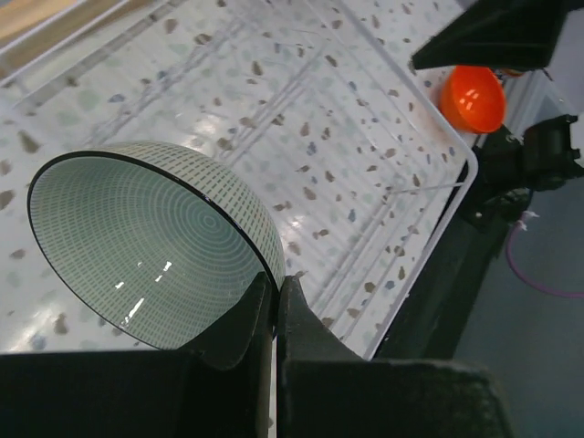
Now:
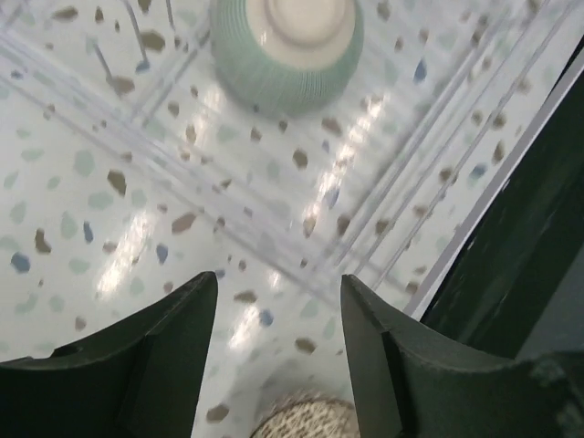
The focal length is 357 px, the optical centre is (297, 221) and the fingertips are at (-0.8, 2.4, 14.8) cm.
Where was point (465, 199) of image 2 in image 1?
[382, 305]
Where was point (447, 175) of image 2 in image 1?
[370, 287]
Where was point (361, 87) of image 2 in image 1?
[315, 221]
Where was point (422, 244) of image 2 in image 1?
[353, 336]
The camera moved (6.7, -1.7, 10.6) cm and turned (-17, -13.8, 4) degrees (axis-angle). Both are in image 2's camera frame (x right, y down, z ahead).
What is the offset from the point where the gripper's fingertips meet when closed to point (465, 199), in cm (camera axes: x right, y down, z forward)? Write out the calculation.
Same point in image 1: (382, 305)
Lens distortion: small, but the point shifts too little to triangulate reliably
Depth by eye ~ 33.6 cm
Right of the camera = (x - centre x) * depth / focal length = (465 - 297) * 33.6 / 357 = 15.8 cm
Down from the camera = (y - centre y) * depth / focal length = (199 - 221) * 33.6 / 357 = -2.1 cm
From the fingertips = (right, down, depth) - fingertips = (15.8, -2.1, 33.6) - (-0.8, 2.4, 14.8) = (16.6, -4.5, 18.8) cm
Would closing now pinch that exact spot? no
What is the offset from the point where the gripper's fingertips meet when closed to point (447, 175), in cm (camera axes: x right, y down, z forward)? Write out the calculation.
Same point in image 1: (370, 287)
Lens distortion: small, but the point shifts too little to triangulate reliably
Depth by eye ~ 32.9 cm
Right of the camera = (x - centre x) * depth / focal length = (447 - 297) * 32.9 / 357 = 13.8 cm
Down from the camera = (y - centre y) * depth / focal length = (175 - 221) * 32.9 / 357 = -4.2 cm
From the fingertips = (right, down, depth) - fingertips = (13.8, -4.2, 32.9) - (-0.8, 2.4, 14.8) = (14.6, -6.6, 18.1) cm
Would closing now pinch that exact spot? no
